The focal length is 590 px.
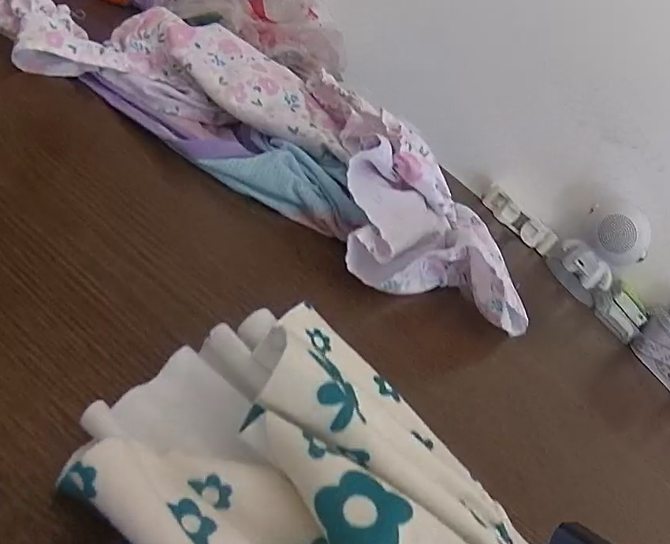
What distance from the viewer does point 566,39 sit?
2.133 ft

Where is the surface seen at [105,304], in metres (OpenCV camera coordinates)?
(-0.086, 0.010, 0.210)

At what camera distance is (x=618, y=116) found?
2.138 ft

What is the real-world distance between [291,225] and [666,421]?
1.468 feet

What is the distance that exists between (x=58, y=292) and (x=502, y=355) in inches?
11.27

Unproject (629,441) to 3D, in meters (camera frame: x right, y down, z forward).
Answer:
(0.239, 0.129, 0.417)

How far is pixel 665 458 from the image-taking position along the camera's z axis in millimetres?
445

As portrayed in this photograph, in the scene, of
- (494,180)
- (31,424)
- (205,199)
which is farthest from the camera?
(494,180)

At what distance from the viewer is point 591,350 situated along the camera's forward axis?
53.2cm

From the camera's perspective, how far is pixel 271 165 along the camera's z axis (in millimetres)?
340

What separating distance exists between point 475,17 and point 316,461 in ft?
2.213

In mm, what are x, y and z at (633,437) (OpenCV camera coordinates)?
(250, 130, 431)

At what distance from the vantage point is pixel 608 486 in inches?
13.02

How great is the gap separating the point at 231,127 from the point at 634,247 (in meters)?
0.480

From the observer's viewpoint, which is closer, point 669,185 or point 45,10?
point 45,10

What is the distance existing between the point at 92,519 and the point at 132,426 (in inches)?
1.32

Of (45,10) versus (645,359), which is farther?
(645,359)

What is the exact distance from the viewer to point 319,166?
0.357 m

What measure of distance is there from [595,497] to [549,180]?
1.586 ft

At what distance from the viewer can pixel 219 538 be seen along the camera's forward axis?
0.135 m

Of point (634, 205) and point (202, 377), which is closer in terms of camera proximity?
point (202, 377)

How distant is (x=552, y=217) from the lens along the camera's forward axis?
0.714 metres

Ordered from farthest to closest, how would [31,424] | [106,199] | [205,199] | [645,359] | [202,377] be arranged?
1. [645,359]
2. [205,199]
3. [106,199]
4. [202,377]
5. [31,424]
